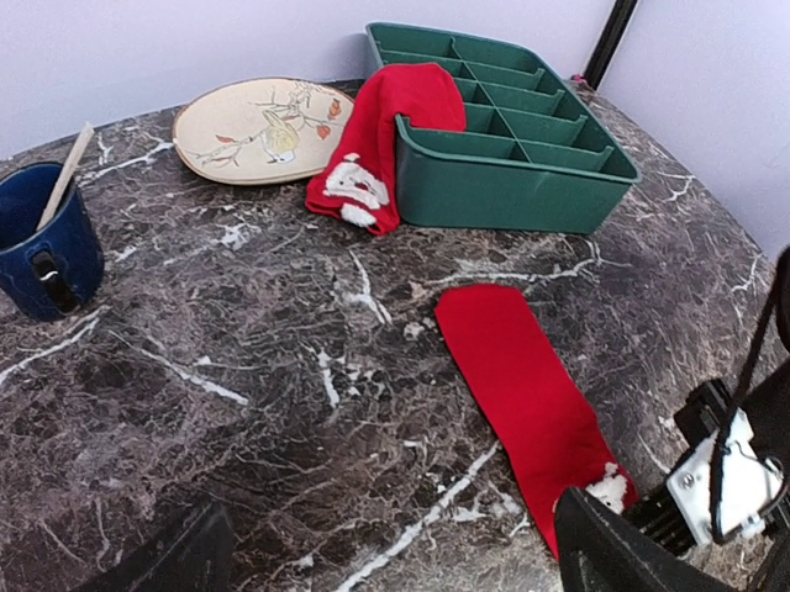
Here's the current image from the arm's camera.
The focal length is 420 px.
### Which way to the sock near (544, 422) from the tool tip, left or right?
Right

### From the end effector's own viewpoint, up or down to point at the blue mug?
Up

### Does reaching the green compartment tray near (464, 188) mean moving the hand left or right?
Right

### What's the horizontal offset of the blue mug from the tool tip in this view? Round it.
Left 0.20 m

